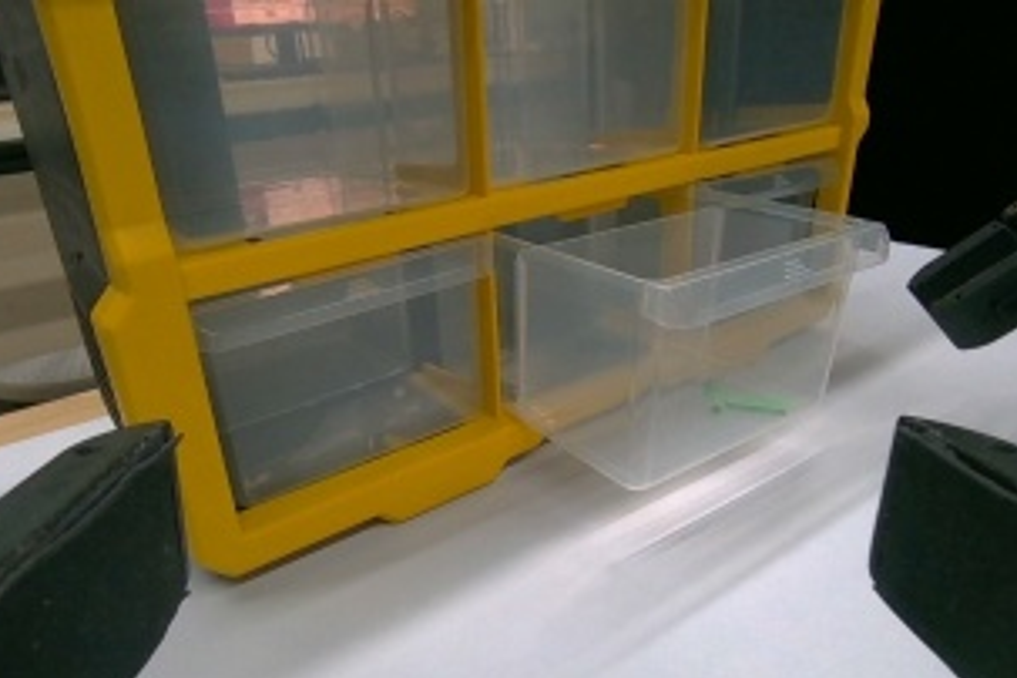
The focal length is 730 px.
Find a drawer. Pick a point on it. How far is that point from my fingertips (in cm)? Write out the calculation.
Where the fingertips would meet: pixel (509, 450), depth ≈ 11.4 cm
Drawer: pixel (672, 344), depth ≈ 24.1 cm
Forward = object depth - fingertip depth = 24.1 - 11.4 = 12.7 cm
Right of the fingertips ≈ 6.5 cm
Down from the fingertips ≈ -2.7 cm
Distance = sqrt(forward^2 + right^2 + down^2) = sqrt(12.7^2 + 6.5^2 + (-2.7)^2) = 14.5 cm
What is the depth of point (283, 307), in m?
0.24
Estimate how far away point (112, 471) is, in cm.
7.9
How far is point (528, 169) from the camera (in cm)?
29.1
